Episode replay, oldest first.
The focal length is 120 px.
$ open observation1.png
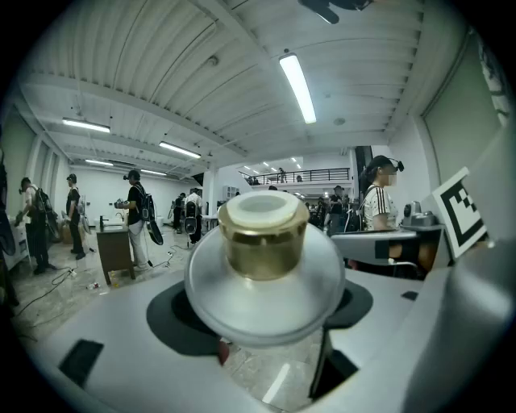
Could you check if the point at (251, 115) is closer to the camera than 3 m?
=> yes
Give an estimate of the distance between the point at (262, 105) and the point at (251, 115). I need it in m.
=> 0.34 m
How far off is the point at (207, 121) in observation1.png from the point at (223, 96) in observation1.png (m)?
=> 0.77 m
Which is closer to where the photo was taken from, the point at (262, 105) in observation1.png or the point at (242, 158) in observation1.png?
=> the point at (262, 105) in observation1.png
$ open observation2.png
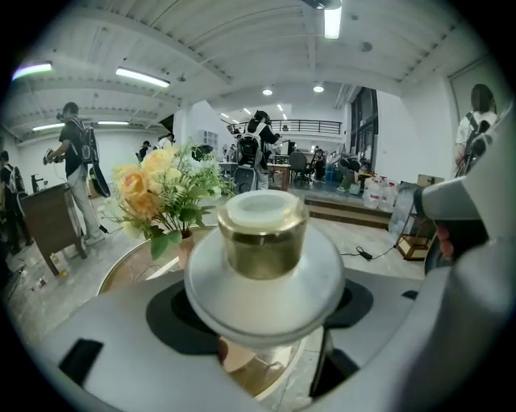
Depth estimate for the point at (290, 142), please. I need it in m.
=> 3.17 m
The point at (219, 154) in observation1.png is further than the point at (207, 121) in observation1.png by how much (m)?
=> 1.66 m
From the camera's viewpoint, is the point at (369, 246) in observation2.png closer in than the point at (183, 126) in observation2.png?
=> yes
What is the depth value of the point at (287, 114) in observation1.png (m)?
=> 1.93 m
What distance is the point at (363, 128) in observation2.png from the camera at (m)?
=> 3.66 m
